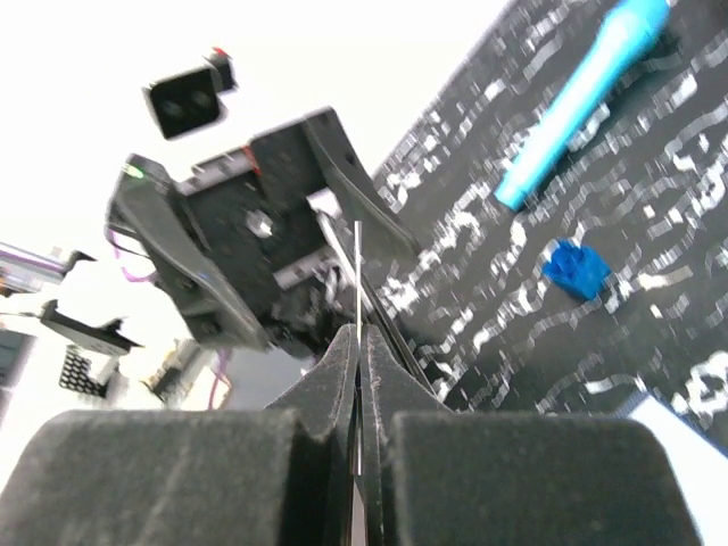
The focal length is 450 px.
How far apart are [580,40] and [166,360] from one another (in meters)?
0.983

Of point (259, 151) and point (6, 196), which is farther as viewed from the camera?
point (6, 196)

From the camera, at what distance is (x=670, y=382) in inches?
12.36

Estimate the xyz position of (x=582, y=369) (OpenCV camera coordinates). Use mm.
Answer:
(179, 75, 363)

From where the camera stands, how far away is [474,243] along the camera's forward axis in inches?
19.97

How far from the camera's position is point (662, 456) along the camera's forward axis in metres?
0.032

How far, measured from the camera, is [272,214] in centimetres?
29.0

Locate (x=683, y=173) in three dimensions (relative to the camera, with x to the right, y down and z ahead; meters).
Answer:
(0.266, -0.087, 0.368)

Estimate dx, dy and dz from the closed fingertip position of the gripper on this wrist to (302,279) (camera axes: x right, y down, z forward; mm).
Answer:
(-41, -19, 155)

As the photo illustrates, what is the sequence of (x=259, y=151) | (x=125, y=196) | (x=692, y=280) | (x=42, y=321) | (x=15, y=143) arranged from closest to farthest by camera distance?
(x=125, y=196) < (x=259, y=151) < (x=692, y=280) < (x=42, y=321) < (x=15, y=143)

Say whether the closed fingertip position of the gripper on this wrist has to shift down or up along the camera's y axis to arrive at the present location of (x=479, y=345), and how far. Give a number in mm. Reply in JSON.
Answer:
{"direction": "down", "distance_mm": 48}

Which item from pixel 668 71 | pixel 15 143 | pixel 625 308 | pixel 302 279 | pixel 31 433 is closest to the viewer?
pixel 302 279

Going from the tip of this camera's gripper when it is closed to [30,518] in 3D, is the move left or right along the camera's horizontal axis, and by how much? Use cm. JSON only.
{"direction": "left", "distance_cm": 2.0}

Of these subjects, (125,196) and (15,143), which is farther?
(15,143)

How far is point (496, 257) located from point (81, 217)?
2.078 ft

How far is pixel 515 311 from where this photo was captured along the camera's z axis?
431mm

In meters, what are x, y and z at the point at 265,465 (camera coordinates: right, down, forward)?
(-0.007, 0.013, 0.031)

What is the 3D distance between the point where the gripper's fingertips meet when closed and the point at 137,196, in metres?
0.160

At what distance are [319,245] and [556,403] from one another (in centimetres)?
23.6

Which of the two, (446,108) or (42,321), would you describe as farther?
(446,108)

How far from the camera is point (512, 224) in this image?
0.478 m

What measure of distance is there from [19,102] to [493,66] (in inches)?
25.44

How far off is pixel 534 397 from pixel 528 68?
414 millimetres

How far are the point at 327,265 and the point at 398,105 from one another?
0.513 meters

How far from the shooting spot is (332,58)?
2.182 feet

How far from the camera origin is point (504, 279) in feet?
1.498

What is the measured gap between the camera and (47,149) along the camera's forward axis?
63.2 centimetres
